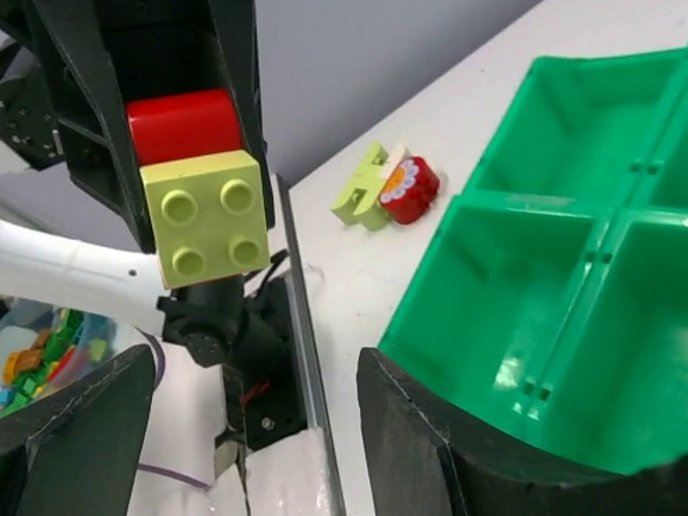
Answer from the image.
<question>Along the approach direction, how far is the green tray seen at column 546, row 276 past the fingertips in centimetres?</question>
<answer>About 19.7 cm.</answer>
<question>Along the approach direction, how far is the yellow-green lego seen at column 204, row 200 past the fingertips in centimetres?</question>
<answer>About 3.1 cm.</answer>
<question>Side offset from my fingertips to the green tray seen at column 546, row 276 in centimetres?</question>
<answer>Close to 21.4 cm right.</answer>
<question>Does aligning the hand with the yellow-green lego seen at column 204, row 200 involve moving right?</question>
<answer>Nope.</answer>
